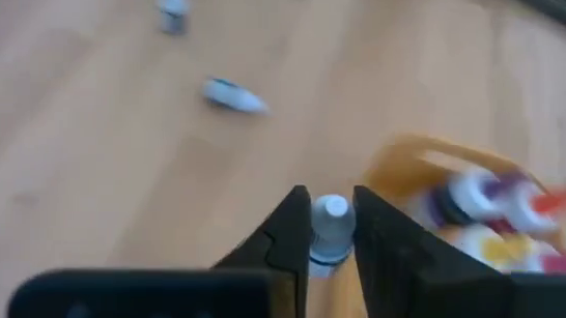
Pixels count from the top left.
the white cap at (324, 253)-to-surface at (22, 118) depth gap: 124 mm
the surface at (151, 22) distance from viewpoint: 282 mm
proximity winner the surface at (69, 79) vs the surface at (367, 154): the surface at (69, 79)
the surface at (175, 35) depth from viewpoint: 283 mm
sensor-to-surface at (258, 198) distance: 251 mm
